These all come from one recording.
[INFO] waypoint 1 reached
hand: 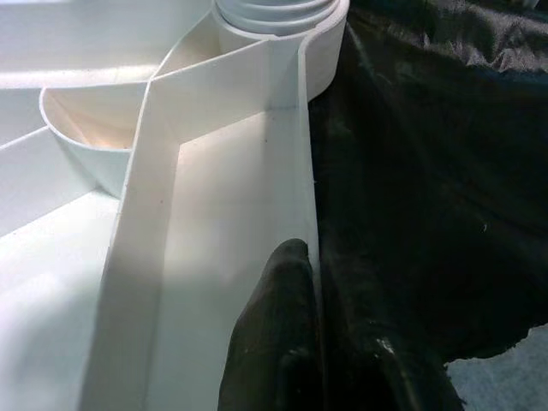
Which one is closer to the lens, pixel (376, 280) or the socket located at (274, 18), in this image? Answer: pixel (376, 280)
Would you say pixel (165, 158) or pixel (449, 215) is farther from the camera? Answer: pixel (165, 158)
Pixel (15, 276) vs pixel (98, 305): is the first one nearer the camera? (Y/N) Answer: N.
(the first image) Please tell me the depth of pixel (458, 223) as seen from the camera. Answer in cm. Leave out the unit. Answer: 13.2
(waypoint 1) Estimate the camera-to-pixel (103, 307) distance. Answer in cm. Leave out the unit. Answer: 10.2
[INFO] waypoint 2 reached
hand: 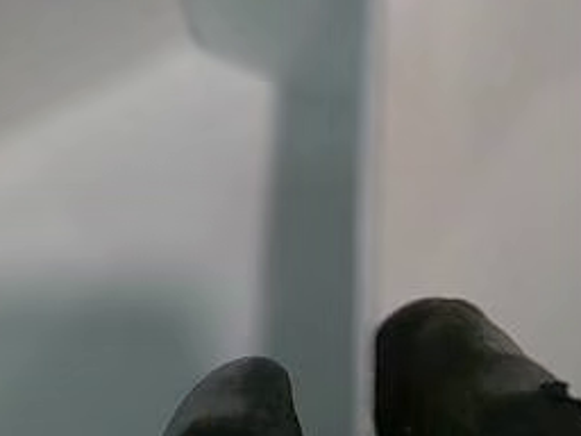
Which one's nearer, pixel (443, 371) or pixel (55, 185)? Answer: pixel (443, 371)
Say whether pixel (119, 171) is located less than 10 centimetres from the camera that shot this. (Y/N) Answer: N.
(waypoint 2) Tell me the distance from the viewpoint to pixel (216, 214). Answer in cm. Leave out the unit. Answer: 14.4
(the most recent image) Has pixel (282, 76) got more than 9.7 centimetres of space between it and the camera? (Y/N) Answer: Y.
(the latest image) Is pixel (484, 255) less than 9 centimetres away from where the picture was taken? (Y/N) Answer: N.
